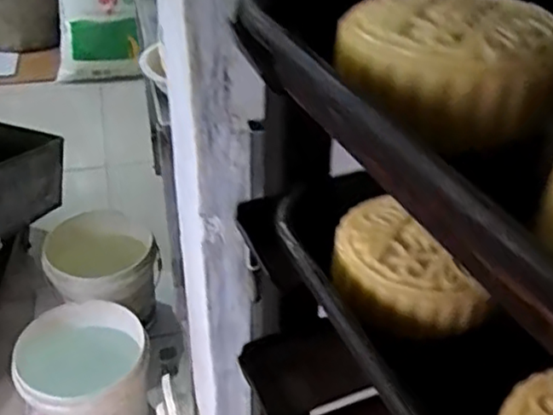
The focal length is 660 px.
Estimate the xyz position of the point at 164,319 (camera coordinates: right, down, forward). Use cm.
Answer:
(-28.3, 28.3, 168.1)

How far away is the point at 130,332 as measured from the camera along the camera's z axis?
59.02 inches

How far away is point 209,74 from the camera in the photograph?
0.576m

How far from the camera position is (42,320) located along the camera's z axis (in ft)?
4.580

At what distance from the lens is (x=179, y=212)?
1042 millimetres

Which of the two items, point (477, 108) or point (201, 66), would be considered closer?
point (477, 108)

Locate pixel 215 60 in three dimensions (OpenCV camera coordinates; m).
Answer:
(-0.052, -0.125, 0.566)

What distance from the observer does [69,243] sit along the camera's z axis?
158.4 cm

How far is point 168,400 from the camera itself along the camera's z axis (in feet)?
4.066

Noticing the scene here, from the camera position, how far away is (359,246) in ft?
0.852

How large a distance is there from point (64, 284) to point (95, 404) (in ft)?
1.109

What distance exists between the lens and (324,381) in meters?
0.354

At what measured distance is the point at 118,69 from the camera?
2.715 metres

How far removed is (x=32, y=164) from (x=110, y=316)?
481 millimetres

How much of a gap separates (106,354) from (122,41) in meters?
1.494

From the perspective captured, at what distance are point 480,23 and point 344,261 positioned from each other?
0.354 ft

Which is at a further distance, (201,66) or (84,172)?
(84,172)

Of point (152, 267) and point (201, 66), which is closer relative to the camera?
point (201, 66)

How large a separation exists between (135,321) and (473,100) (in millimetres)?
1417

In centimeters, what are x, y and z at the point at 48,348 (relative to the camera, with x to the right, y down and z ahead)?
(-48.8, 30.2, 142.1)

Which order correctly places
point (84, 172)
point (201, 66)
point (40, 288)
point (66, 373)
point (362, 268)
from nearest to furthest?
point (362, 268) < point (201, 66) < point (66, 373) < point (40, 288) < point (84, 172)

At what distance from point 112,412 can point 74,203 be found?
51.72 inches

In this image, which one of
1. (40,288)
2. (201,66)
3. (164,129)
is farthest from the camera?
(40,288)
